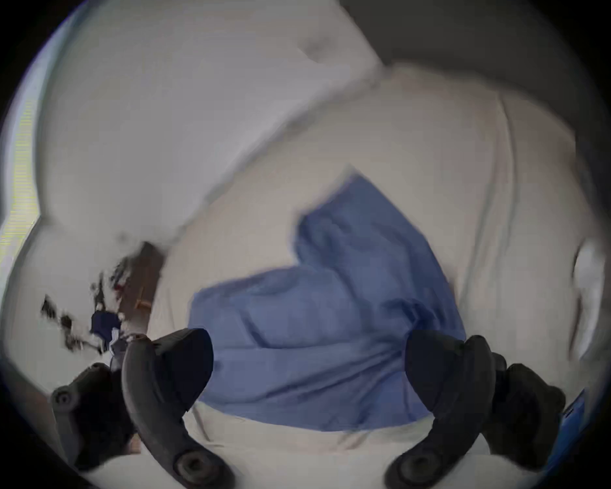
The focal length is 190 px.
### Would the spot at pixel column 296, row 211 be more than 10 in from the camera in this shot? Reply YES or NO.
YES.

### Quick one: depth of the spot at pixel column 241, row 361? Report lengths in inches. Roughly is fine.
Approx. 13 in.

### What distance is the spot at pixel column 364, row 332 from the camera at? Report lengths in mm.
Approx. 232 mm.

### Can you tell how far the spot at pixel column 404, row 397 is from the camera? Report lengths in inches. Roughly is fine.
Approx. 6 in.

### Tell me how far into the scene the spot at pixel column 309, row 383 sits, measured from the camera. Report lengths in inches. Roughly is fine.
Approx. 9 in.

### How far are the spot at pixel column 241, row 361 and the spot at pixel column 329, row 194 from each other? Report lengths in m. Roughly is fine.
Approx. 0.43 m.

